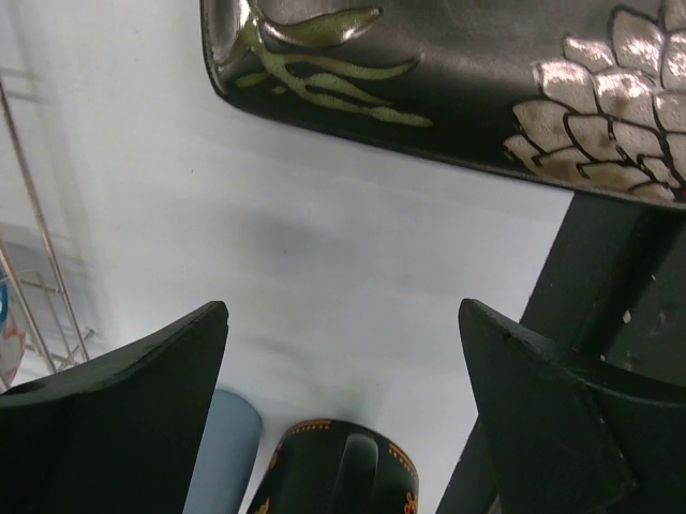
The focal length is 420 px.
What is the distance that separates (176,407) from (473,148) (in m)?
0.123

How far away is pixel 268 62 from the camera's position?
15.1cm

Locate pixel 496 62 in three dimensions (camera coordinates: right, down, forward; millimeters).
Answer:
(49, -66, 143)

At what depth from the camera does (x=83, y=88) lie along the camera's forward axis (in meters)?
0.201

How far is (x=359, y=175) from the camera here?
0.189 m

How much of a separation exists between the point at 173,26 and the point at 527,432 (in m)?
0.200

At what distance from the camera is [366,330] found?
0.232m

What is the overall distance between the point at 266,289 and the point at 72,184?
125 mm

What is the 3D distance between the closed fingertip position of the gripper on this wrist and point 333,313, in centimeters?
8.4

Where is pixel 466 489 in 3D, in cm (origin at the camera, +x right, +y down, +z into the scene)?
(7.6, 15.9, 27.9)

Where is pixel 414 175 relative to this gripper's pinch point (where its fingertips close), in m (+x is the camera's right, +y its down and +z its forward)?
(0.029, -0.053, 0.034)

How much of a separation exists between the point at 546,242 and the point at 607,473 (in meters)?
0.131

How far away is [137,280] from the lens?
25.6 centimetres

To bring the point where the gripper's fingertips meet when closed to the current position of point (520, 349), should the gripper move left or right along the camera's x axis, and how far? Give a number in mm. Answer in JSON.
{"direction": "right", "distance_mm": 42}

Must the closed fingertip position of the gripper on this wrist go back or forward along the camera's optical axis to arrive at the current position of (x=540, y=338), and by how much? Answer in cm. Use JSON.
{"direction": "back", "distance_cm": 4.3}

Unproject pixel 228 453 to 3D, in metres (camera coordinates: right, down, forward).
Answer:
(-0.076, 0.121, 0.251)

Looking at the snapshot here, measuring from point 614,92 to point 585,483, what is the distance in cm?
12.1

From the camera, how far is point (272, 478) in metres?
0.251

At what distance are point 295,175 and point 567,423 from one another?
153 mm

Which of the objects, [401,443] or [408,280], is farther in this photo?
[401,443]

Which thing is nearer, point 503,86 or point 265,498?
point 503,86

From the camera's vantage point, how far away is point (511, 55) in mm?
141

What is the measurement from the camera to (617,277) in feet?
0.599

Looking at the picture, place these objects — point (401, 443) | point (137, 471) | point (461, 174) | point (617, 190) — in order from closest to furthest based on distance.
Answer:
point (137, 471) → point (617, 190) → point (461, 174) → point (401, 443)

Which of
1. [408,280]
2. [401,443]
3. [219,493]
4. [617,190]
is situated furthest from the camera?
[401,443]

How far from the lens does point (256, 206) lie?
0.210 m

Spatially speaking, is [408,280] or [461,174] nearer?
[461,174]
